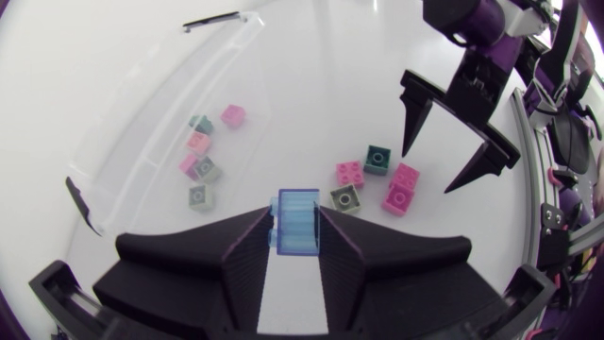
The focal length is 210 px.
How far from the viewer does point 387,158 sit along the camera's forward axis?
26.6cm

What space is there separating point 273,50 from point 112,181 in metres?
0.499

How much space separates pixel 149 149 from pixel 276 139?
0.220 metres

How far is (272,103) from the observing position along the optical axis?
1.233 ft

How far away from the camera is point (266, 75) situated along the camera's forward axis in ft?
1.395

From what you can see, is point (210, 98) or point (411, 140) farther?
point (411, 140)

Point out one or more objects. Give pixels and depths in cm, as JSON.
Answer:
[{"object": "blue brick", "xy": [294, 216], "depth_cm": 10.0}]

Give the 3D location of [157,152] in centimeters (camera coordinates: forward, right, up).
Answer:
(13.3, -9.9, 0.1)

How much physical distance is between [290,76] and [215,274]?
1.351 feet

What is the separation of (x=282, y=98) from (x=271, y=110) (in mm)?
31

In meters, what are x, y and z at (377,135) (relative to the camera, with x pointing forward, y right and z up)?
(0.304, 0.128, 0.028)

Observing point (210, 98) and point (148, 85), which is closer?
point (210, 98)

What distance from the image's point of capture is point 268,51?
0.476 m

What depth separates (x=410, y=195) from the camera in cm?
23.1

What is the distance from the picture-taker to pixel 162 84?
0.516 metres

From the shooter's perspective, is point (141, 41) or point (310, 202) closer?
point (310, 202)

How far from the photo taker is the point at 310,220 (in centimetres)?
10.0

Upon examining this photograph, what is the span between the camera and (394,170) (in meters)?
0.271
